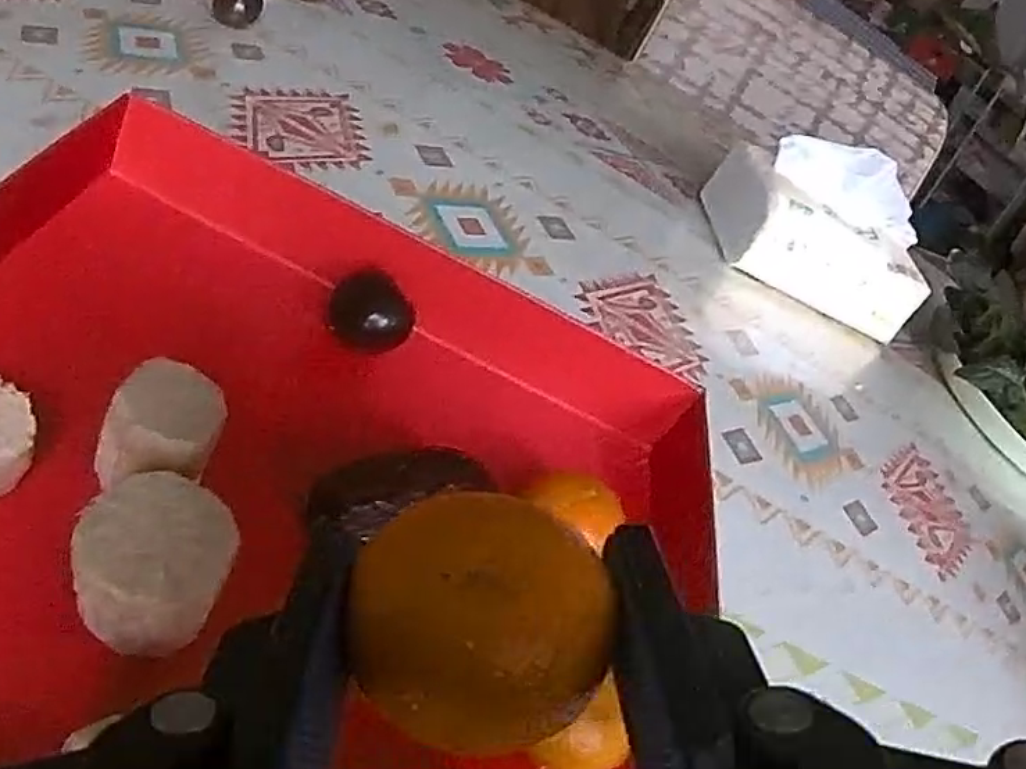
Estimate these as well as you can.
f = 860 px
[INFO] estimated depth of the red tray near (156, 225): 272 millimetres
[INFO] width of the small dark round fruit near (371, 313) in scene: 26 millimetres
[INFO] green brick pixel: not in frame
